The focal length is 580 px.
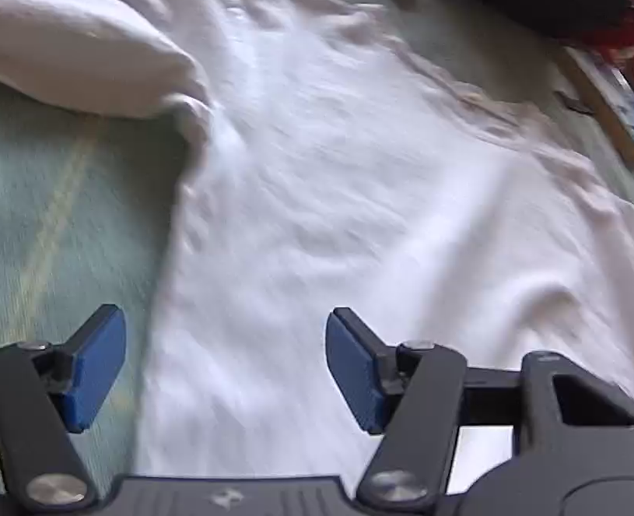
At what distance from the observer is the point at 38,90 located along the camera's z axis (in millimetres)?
201

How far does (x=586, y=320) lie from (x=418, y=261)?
167mm

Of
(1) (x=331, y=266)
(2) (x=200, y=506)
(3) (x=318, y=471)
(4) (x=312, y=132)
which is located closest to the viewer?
(2) (x=200, y=506)

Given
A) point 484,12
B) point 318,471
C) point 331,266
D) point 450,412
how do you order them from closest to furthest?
point 450,412, point 318,471, point 331,266, point 484,12

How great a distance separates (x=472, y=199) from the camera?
0.355 m

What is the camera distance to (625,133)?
27.88 inches

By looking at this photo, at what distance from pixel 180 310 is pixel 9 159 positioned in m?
0.082

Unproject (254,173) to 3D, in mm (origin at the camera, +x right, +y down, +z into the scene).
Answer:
(-27, -37, 252)

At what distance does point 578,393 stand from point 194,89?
0.635ft

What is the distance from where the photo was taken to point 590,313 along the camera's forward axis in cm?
38.3

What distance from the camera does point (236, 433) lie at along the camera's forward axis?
0.608 ft

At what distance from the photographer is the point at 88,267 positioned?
0.603 feet

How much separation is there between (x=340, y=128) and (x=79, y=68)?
0.149 metres

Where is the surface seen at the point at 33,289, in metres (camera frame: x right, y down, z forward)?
(-0.088, 0.012, 0.167)

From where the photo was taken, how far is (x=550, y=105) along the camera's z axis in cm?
59.1

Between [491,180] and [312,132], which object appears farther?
[491,180]

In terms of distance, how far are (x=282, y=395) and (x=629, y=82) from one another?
7.505 ft

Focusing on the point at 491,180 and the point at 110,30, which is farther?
the point at 491,180

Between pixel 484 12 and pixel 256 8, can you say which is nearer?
pixel 256 8

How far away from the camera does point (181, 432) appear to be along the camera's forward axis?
174 millimetres

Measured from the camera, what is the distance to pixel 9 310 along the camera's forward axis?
159 millimetres

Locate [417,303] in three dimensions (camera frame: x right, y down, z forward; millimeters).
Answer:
(48, 22, 273)

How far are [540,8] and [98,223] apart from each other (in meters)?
0.640
